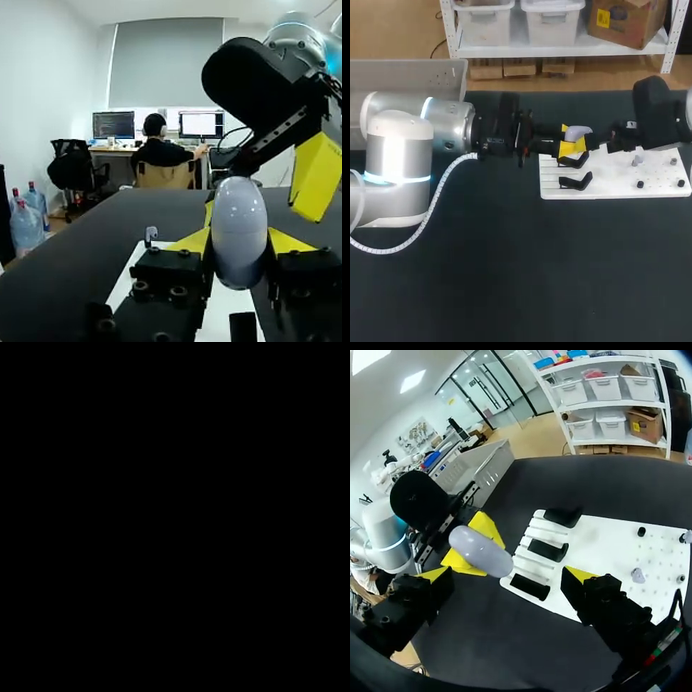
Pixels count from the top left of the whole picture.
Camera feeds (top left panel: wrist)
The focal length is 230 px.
Prompt: Which is at less depth: the case at (239, 228) or the point at (332, 12)?
Response: the case at (239, 228)

Prompt: How far into the scene is the point at (331, 0), counting from the camera, in centimetres? No need to be exact. Say it as you would aloud.
Response: one hundred fifty centimetres

Prompt: Which sits closer to the camera, the point at (166, 240) or the point at (182, 177), in this frame?
Response: the point at (166, 240)

Prompt: How far does the camera sit from the point at (202, 135), in centimetres? No need to be exact. Say it as you would aloud.
Response: two hundred sixty centimetres

Prompt: The point at (200, 249) nearer to the lens than the point at (80, 97)?
Response: yes

